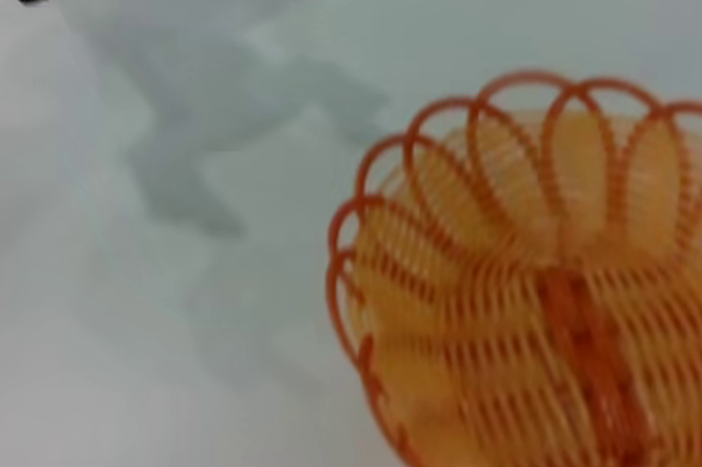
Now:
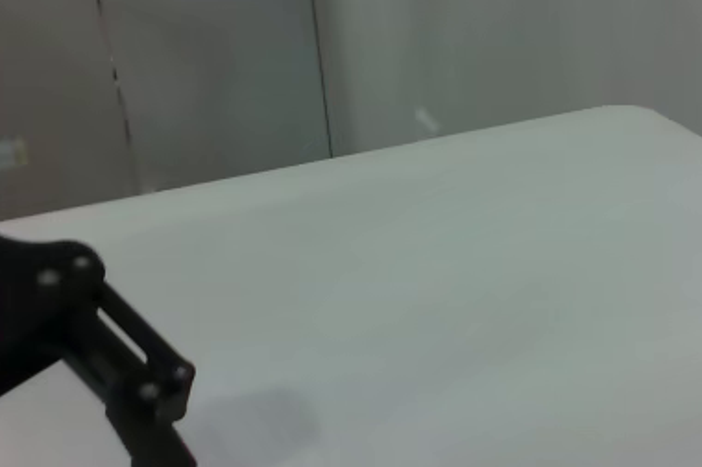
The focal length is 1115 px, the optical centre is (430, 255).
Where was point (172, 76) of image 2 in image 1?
out of view
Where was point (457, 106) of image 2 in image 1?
out of view
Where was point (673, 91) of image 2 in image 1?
out of view
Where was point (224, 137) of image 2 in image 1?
out of view
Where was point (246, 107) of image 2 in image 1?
out of view
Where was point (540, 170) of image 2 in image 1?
out of view
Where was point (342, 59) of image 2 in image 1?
out of view
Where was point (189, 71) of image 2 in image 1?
out of view
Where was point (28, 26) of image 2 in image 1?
out of view
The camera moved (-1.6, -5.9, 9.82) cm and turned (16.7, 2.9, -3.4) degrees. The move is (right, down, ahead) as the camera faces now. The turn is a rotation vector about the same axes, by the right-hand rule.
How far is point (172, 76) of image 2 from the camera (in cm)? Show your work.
Match in image 1: out of view, so can't triangulate
Depth ≈ 215.5 cm
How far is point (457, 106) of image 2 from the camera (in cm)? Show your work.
Match in image 1: out of view, so can't triangulate
Depth ≈ 166.9 cm
